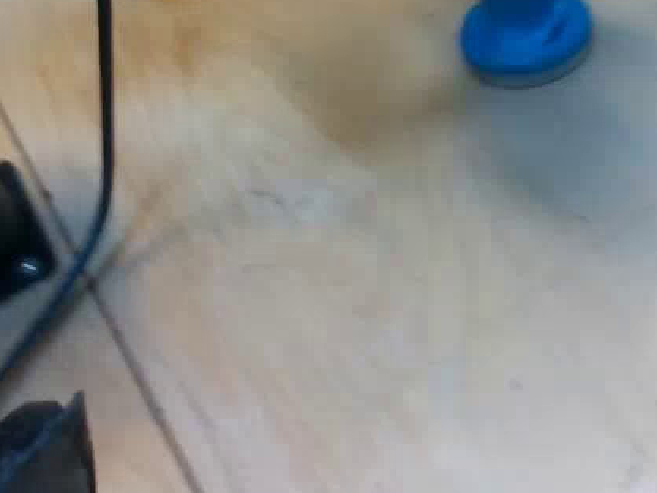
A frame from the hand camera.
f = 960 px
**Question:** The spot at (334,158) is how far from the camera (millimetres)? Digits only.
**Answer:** 363

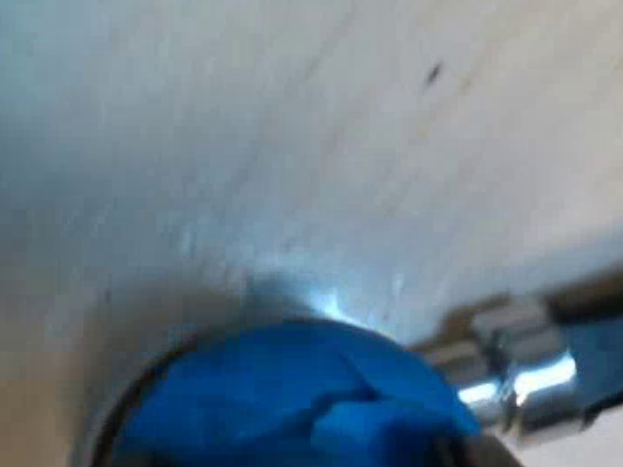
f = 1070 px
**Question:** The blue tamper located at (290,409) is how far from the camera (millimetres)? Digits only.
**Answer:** 120

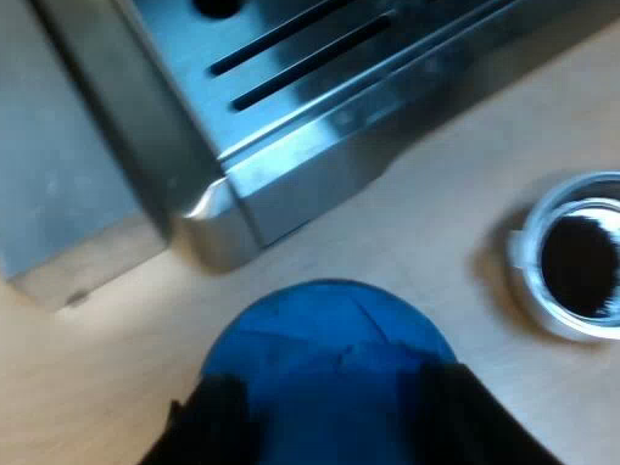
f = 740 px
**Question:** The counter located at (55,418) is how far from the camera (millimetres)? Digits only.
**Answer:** 281

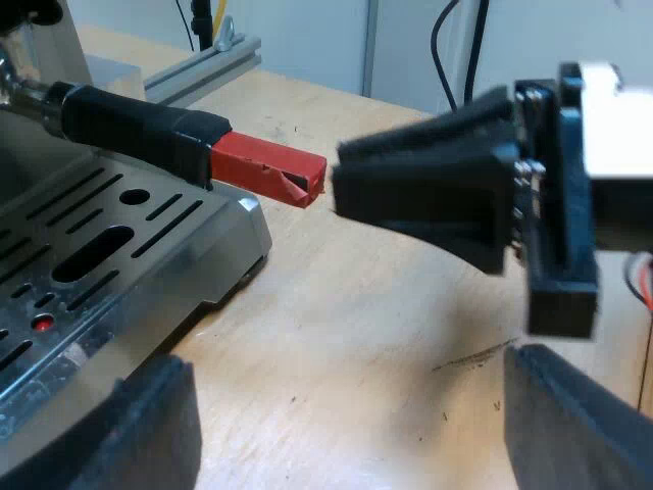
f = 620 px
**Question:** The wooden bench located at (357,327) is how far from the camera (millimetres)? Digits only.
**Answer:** 394

